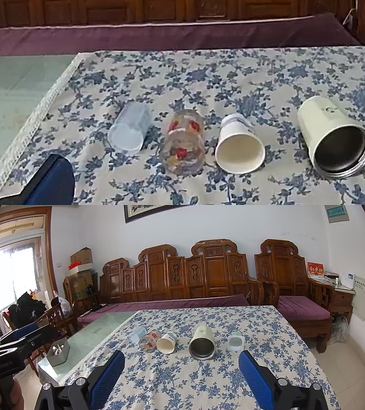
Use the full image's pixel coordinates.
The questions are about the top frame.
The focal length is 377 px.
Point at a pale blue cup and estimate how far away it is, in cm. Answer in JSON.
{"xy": [129, 128], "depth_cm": 57.1}
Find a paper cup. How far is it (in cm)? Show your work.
Location: (240, 144)
Endpoints: (235, 174), (248, 119)
Size in pixels = sqrt((248 - 235)^2 + (174 - 119)^2) = 57 px
True size: about 8.5 cm
Distance = focal length * true size / size in pixels = 377 * 8.5 / 57 = 56.2 cm
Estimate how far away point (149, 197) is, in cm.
49.1
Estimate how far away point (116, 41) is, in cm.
139.2
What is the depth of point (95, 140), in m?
0.604
